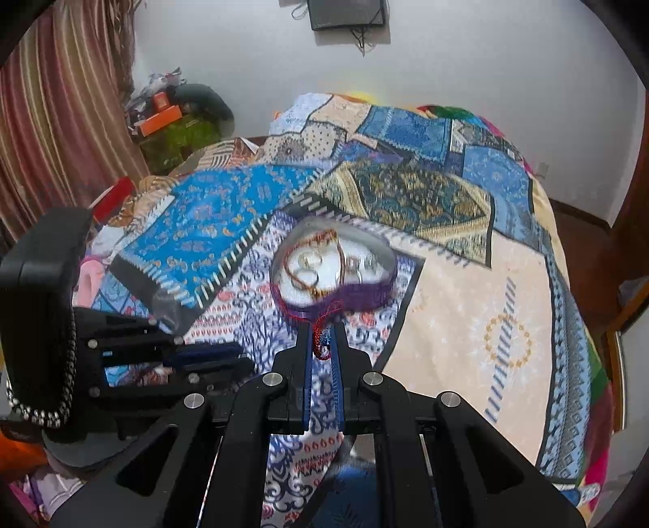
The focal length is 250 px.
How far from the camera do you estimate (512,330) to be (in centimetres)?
17.0

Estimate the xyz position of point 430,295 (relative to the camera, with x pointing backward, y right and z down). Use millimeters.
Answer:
(-203, 100, 23)

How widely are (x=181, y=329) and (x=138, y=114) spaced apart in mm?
1858

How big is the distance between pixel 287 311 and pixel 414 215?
192 millimetres

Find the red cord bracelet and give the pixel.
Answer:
[322,343]

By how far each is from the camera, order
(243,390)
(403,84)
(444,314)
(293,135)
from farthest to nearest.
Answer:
(403,84), (293,135), (444,314), (243,390)

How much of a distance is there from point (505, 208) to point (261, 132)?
164.5 cm

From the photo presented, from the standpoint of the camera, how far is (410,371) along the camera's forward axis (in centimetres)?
15.1

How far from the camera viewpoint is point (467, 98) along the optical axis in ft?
3.068

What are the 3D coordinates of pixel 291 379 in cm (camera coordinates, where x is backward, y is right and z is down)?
(-7.8, -0.8, 3.7)

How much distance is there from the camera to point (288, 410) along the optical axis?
67mm

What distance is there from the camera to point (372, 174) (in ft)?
0.953

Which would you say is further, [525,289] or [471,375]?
[525,289]

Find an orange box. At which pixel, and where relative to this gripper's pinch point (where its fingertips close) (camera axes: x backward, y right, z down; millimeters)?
[162, 117], offset (-958, -915, -937)

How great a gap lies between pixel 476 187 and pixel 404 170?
118 millimetres

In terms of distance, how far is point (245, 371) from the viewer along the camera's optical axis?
14.9cm

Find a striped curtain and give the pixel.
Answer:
(61,121)

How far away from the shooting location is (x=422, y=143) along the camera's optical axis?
0.578 metres

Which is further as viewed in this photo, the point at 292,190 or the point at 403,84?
the point at 403,84

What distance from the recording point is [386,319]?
0.608ft
